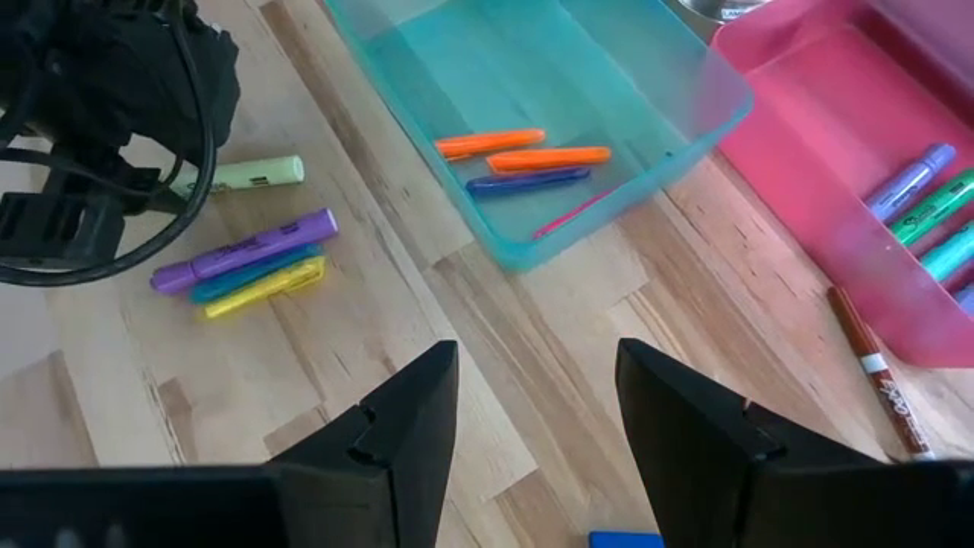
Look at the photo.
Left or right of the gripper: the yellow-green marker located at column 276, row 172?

To grasp the yellow-green marker located at column 276, row 172, the jaws have to slide left.

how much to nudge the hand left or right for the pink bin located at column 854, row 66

For the fingers to line up with the pink bin located at column 854, row 66, the hand should shift 10.6in to the right.

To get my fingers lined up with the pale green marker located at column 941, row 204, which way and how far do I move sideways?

Measured sideways from the fingers, the position of the pale green marker located at column 941, row 204 is 11.2in to the right.

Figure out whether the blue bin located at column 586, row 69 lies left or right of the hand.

Measured against the claw, the blue bin located at column 586, row 69 lies right.

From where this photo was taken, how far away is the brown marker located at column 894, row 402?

The camera is separated from the brown marker located at column 894, row 402 by 11.5in.

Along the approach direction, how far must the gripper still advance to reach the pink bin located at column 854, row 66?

The approach depth from the fingertips to the pink bin located at column 854, row 66 is about 12.5in.

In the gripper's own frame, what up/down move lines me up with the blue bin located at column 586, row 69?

In gripper coordinates, the vertical correction needed to align with the blue bin located at column 586, row 69 is 2.8in up.

